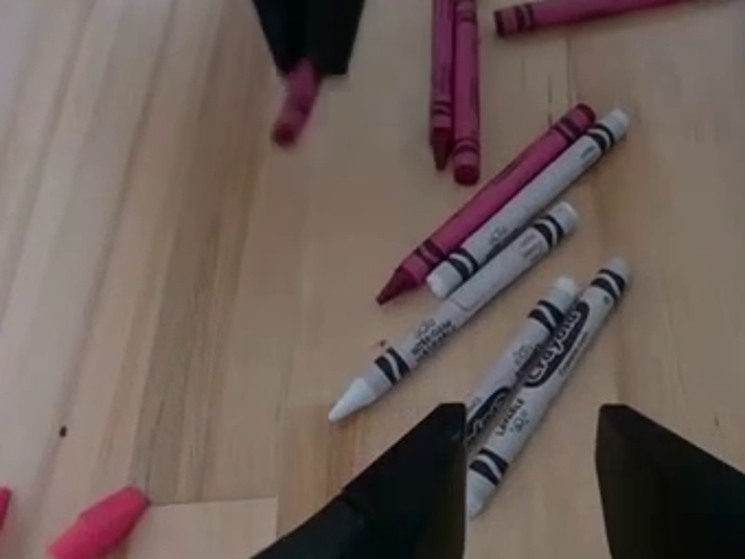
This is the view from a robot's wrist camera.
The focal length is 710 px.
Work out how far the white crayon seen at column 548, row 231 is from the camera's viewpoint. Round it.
8 inches
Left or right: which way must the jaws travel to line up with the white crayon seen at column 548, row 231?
right
